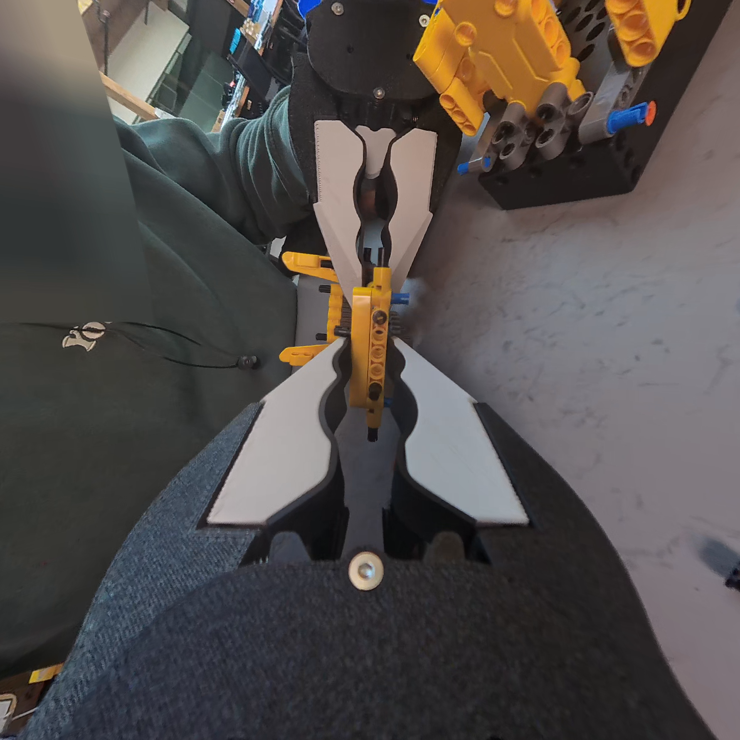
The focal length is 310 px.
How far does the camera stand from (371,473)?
17.9cm

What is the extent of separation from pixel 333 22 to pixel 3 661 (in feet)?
1.297

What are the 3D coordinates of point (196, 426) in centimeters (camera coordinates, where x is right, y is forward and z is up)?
(-14.3, 25.6, -4.7)

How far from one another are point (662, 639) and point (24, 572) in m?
0.296

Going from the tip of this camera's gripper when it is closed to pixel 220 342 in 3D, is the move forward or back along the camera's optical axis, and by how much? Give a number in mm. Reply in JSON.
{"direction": "forward", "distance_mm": 145}

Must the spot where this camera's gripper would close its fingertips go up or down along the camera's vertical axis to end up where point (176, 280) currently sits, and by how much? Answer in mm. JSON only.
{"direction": "up", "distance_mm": 67}

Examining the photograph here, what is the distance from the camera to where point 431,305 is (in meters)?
0.182

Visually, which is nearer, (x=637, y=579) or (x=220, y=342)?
(x=637, y=579)

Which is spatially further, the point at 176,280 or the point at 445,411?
the point at 176,280

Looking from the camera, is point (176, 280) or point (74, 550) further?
point (176, 280)

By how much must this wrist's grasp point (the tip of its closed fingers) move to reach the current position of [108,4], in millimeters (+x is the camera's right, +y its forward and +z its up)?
(-3668, 4196, 5101)

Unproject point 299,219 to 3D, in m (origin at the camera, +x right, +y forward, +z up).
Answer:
(-0.085, 0.373, 0.181)

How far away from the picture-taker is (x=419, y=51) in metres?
0.120

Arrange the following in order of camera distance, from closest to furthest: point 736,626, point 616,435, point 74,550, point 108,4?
point 736,626, point 616,435, point 74,550, point 108,4

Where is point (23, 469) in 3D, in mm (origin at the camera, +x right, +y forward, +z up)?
(-205, 184, -59)

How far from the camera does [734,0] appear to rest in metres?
0.106

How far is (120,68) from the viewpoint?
176.46 inches

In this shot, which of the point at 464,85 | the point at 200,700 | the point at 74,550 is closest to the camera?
the point at 200,700

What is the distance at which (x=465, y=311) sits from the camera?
16.0cm

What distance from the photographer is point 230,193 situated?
1.209ft

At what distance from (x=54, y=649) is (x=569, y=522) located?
310 millimetres

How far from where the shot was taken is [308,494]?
68 millimetres

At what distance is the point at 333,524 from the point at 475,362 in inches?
4.96

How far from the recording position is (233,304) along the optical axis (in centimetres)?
32.5

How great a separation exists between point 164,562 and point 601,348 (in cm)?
13.4

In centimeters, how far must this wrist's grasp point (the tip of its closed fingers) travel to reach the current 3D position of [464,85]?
11.6

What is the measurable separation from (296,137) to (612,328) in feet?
0.548
